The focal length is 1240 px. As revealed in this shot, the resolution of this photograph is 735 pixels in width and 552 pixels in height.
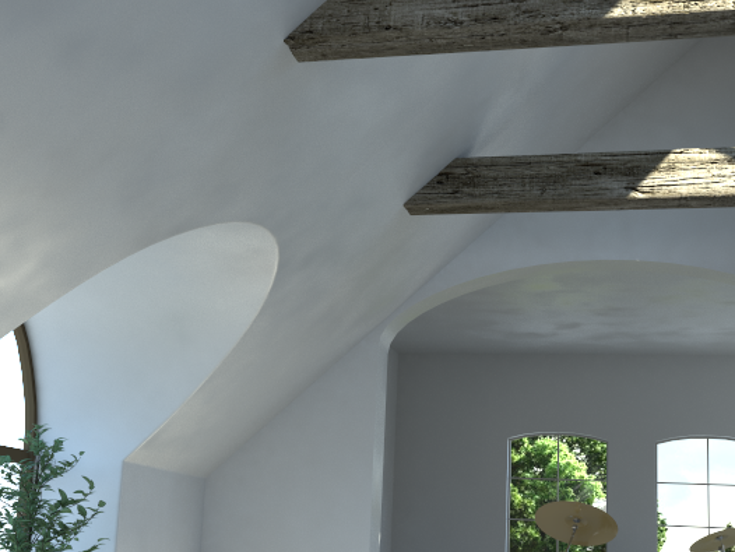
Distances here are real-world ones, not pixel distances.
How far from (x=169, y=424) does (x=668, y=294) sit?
455 cm

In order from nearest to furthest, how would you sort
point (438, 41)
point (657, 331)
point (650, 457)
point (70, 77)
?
1. point (70, 77)
2. point (438, 41)
3. point (657, 331)
4. point (650, 457)

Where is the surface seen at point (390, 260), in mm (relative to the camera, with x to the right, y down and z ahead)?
(121, -81, 6580)

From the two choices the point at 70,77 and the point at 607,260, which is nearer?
the point at 70,77

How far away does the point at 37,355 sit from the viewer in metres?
6.31

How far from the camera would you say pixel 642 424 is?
11855 millimetres

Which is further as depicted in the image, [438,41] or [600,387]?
[600,387]

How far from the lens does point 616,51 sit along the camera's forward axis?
21.1ft

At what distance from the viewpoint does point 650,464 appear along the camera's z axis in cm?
1175

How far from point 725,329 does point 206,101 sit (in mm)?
7392

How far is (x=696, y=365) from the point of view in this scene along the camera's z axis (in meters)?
11.9

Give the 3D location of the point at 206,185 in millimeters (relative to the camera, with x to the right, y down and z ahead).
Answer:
(-604, -340, 4624)

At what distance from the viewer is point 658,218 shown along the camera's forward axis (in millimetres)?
7051

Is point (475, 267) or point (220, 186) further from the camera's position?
point (475, 267)

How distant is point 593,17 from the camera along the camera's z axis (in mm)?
3975

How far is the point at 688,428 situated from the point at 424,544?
275cm

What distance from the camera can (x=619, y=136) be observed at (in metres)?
7.21

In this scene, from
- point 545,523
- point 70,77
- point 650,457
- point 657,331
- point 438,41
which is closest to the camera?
point 70,77

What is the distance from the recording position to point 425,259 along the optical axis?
694 cm

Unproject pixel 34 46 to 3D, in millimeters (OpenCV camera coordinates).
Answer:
(-917, -630, 3390)

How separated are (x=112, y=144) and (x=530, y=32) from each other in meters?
1.41

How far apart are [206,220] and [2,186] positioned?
1.17 metres

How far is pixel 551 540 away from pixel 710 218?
5688 mm
